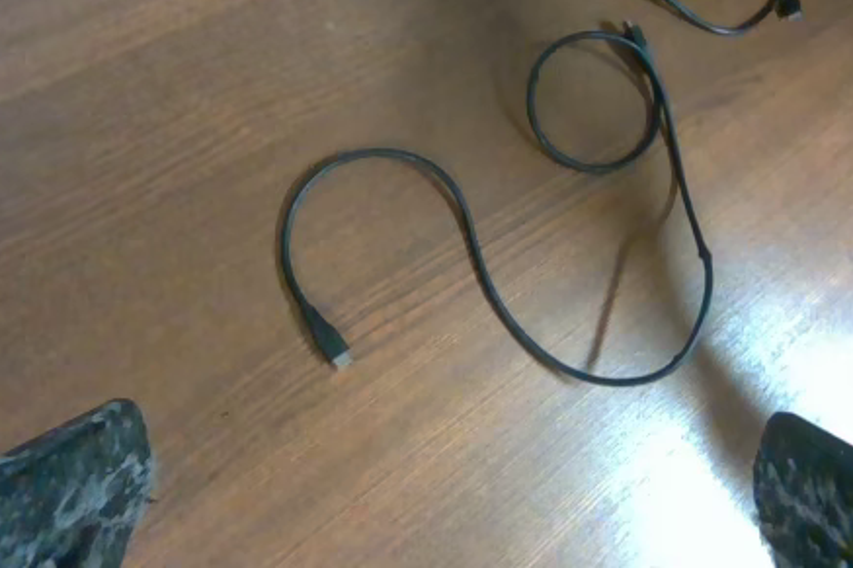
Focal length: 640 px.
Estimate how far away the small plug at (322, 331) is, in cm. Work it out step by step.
Real span ≈ 5.0 cm
Edges: (303, 303), (346, 366)
Span in pixels = √((346 - 303)² + (366 - 303)²) = 76 px
Distance = focal length × real span / span in pixels = 640 × 5.0 / 76 = 42.1 cm
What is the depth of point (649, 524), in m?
0.45
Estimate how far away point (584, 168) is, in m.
0.51
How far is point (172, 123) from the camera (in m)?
0.43
